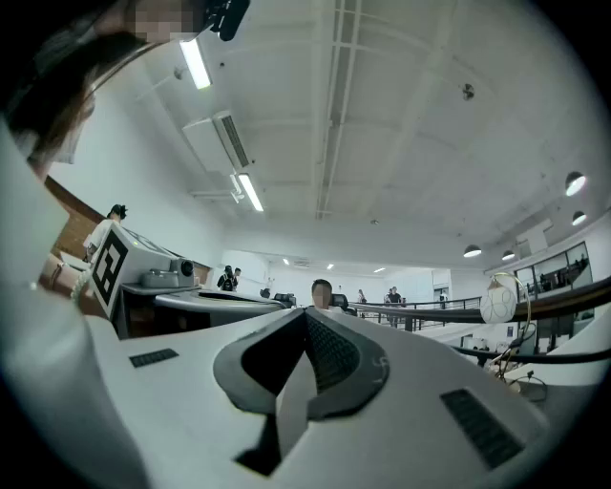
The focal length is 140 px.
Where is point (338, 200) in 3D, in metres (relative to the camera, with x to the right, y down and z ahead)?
(0.825, -1.066, 3.694)

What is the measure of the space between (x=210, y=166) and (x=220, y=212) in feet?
7.620

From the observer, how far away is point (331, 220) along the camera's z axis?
4.210 metres

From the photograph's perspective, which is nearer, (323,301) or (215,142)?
(323,301)

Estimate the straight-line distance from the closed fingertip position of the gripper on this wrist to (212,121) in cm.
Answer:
217.9

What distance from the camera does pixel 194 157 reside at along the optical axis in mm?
2276

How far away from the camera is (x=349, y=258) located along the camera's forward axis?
392.8 centimetres

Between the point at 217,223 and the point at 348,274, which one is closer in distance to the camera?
the point at 217,223

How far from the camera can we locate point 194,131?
1.347 metres

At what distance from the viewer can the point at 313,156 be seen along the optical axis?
2.397 meters

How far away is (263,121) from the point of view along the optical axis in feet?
6.188

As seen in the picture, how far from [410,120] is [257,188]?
11.366 feet

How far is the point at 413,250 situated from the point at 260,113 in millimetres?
5021

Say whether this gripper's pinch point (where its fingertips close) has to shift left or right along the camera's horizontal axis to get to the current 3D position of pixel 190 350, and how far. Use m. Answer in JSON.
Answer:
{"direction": "left", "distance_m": 0.041}

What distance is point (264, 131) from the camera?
204.2 cm

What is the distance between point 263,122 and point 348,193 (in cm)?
242.2

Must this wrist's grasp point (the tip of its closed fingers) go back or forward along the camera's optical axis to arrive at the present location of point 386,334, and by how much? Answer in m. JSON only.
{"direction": "back", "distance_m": 0.042}

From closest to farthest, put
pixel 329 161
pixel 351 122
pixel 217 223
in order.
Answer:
pixel 351 122
pixel 329 161
pixel 217 223

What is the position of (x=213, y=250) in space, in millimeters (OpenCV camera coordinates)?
(-2762, 303, 3821)

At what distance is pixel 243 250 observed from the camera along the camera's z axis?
4168 millimetres

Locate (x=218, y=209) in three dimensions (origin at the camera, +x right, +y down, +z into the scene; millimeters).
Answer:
(-2646, -916, 3859)

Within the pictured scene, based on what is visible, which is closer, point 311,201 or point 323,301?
point 323,301

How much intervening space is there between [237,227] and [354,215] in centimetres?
368.0

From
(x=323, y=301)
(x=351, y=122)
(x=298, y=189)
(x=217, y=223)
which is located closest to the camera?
(x=323, y=301)

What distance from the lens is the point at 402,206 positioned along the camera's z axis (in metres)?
3.527

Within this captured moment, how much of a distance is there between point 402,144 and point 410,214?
2411mm

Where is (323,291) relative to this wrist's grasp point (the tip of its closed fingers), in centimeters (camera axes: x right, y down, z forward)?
(15.8, 43.3, 121.3)
